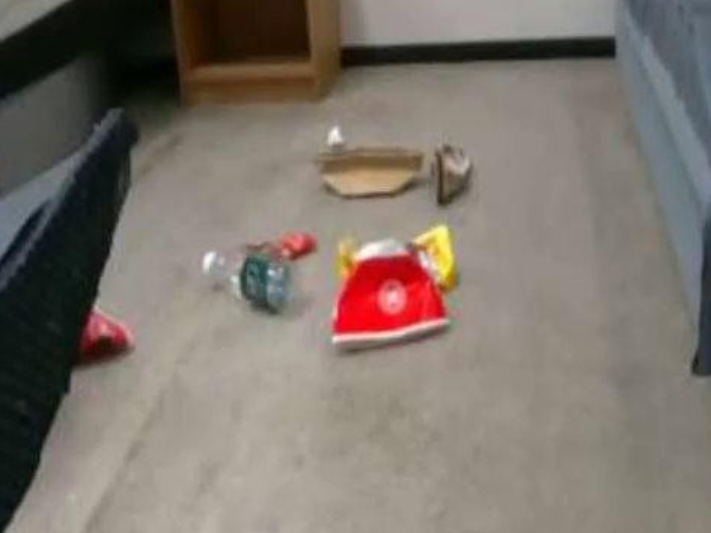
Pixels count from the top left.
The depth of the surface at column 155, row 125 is 184 centimetres.
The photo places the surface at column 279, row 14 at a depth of 205 centimetres.
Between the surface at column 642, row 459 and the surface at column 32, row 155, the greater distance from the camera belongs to the surface at column 32, row 155.
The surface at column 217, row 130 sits 178 centimetres from the camera.
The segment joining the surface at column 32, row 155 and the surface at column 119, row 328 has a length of 61 centimetres.
